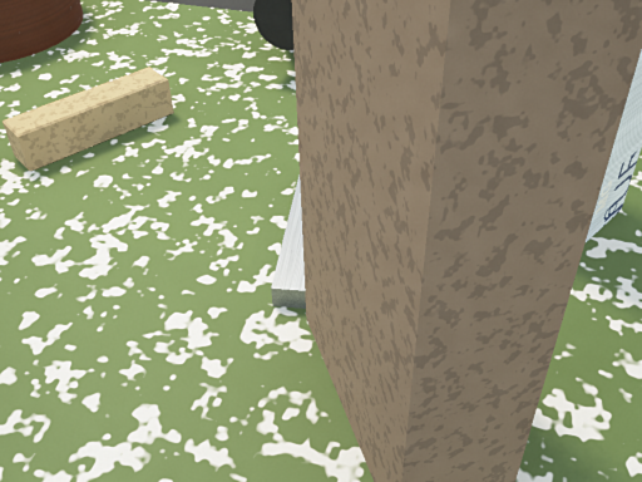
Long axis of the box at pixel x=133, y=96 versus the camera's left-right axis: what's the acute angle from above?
40 degrees.
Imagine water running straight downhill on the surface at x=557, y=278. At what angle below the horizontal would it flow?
90 degrees.
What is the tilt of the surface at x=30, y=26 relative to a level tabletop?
90 degrees.
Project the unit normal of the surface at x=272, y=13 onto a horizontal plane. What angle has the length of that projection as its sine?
90 degrees.
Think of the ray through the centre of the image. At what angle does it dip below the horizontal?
41 degrees.
